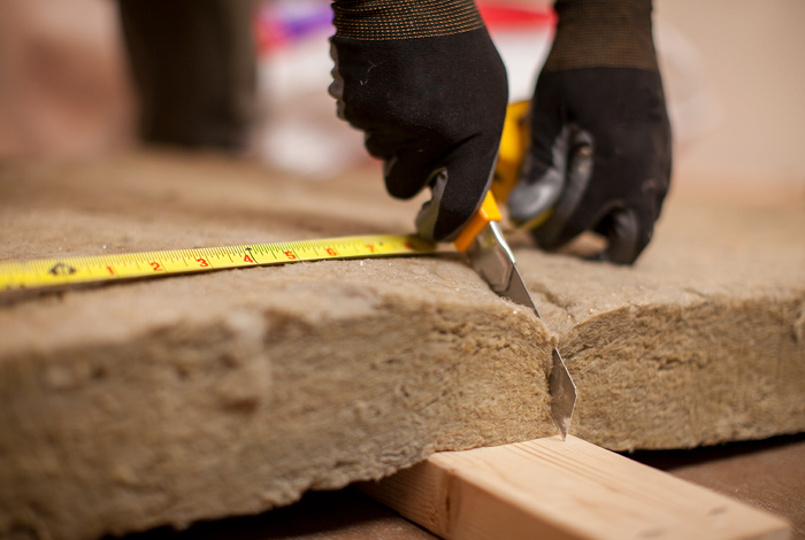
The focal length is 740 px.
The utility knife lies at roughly 391 mm from the camera.
